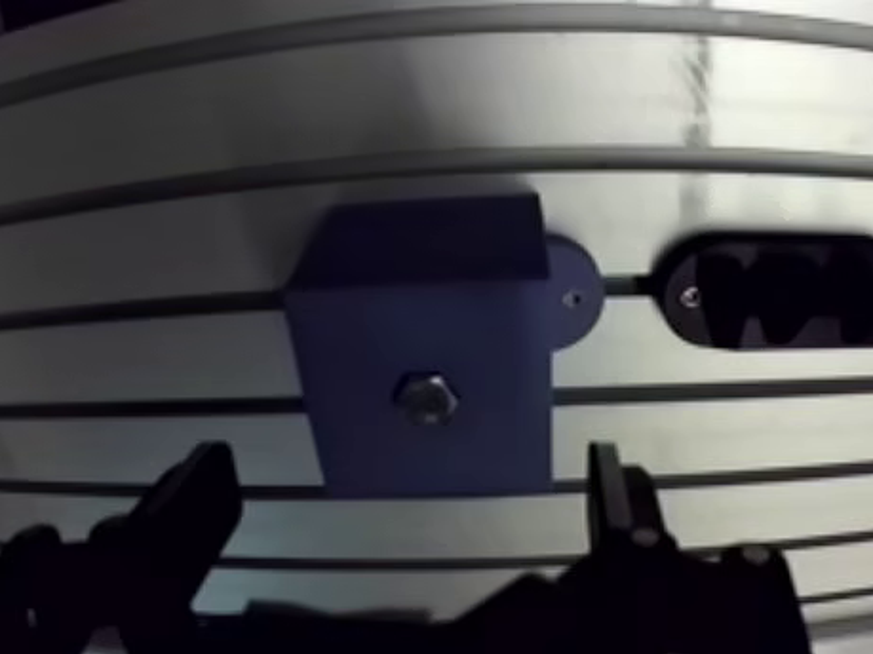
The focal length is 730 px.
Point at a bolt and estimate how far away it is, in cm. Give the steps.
Pixel: (428, 400)
Endpoints: (394, 399), (457, 399)
Span in the image = 457 - 394 = 63 px
Physical span: about 1.8 cm
Distance from the camera = focal length * physical span / span in the image = 730 * 1.8 / 63 = 20.9 cm
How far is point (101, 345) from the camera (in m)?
0.28
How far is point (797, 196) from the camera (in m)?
0.25
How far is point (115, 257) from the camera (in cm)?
25.4
